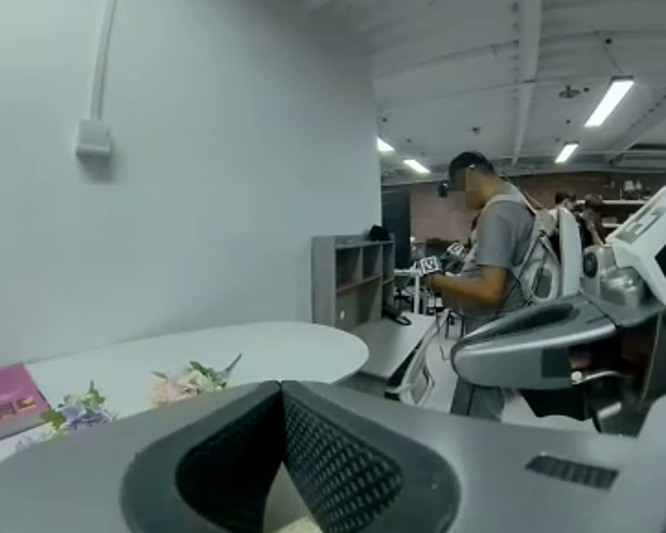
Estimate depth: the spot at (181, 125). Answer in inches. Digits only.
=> 29.3
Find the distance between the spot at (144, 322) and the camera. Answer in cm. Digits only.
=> 70.5
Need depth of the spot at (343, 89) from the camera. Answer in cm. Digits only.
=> 161.9
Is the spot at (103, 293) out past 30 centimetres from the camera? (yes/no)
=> yes
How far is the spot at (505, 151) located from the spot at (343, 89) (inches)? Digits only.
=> 190.5
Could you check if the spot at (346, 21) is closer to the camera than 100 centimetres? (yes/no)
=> no
